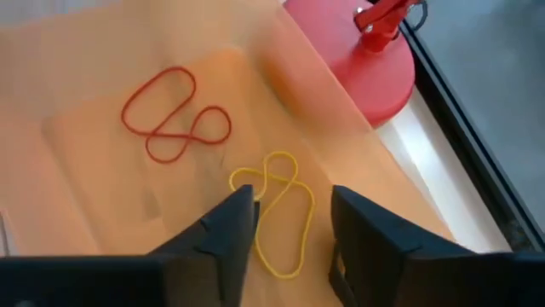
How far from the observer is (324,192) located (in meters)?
0.225

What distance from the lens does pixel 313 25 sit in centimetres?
24.5

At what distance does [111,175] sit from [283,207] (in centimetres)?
12.5

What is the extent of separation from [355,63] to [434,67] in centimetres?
10.7

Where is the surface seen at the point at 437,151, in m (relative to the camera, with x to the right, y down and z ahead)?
(0.163, 0.000, 0.270)

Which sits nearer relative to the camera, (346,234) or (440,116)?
(346,234)

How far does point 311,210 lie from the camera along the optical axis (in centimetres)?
21.6

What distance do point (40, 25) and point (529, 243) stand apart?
0.449 meters

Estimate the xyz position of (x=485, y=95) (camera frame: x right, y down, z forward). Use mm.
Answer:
(1276, -329, 1630)

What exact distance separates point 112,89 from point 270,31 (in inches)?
5.17

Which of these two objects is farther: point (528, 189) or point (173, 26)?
point (528, 189)

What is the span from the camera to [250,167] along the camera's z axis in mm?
217

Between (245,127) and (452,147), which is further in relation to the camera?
(452,147)

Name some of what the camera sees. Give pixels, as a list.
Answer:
- red rubber band (172, 114)
- yellow rubber band (277, 212)

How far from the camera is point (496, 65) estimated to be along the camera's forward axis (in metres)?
1.747

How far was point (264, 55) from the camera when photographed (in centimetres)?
23.9

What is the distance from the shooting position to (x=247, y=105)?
0.771ft

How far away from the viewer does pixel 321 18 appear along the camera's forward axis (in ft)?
0.825
